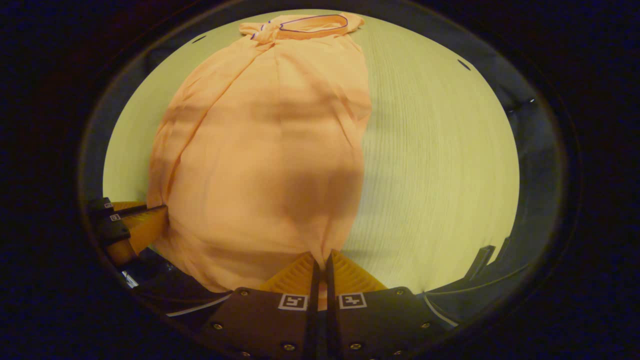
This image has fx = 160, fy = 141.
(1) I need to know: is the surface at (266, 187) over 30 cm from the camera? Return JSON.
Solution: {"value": false}
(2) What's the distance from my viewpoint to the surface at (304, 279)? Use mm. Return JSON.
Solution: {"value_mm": 89}
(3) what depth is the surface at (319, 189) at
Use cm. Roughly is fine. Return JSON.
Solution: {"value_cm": 13}
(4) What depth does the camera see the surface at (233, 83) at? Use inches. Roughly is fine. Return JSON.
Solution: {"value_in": 5}
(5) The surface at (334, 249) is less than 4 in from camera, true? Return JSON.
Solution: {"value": false}
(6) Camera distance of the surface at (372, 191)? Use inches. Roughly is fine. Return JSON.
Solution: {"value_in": 5}
